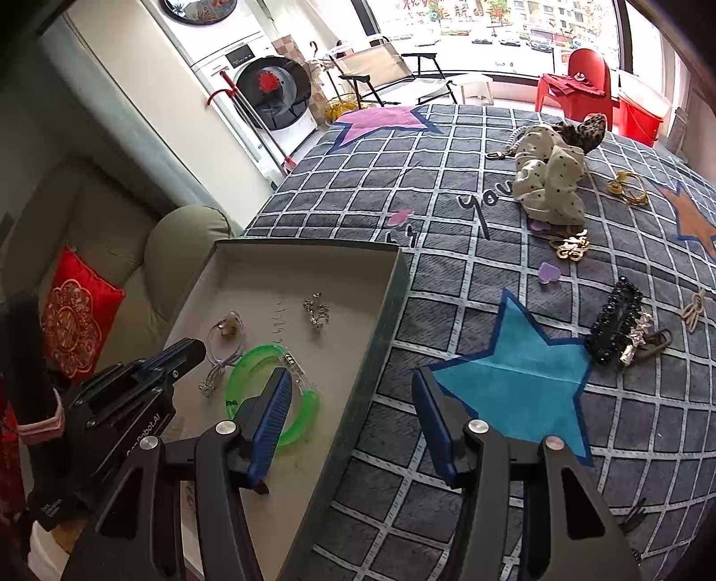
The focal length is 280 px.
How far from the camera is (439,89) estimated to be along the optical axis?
102.5 centimetres

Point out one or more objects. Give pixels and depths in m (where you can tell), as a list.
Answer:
- black beaded hair clip (615, 320)
- checked bed cover (448, 188): 0.239 m
- purple heart (548, 273): 0.165 m
- green bangle (242, 362)

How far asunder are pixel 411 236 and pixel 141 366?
0.782 feet

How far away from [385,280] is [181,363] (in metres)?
0.16

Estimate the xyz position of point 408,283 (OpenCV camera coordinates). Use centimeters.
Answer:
(4.3, -1.6, 20.0)

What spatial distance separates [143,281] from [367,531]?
799mm

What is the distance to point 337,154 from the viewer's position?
34.3cm

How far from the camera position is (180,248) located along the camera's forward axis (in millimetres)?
484

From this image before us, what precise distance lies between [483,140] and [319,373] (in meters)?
0.32

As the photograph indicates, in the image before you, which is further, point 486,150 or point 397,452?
point 486,150

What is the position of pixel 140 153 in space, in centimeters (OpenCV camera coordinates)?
(-62.6, -45.2, 54.6)

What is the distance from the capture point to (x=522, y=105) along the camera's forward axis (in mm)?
1111

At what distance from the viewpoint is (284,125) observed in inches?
55.54

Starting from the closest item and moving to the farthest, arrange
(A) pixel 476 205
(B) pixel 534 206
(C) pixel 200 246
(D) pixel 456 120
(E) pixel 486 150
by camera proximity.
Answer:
(B) pixel 534 206, (A) pixel 476 205, (E) pixel 486 150, (D) pixel 456 120, (C) pixel 200 246

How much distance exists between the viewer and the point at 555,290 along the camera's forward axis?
0.16m

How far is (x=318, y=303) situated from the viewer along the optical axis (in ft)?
0.72

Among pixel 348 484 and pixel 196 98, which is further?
pixel 196 98

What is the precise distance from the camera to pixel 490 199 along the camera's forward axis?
0.22m
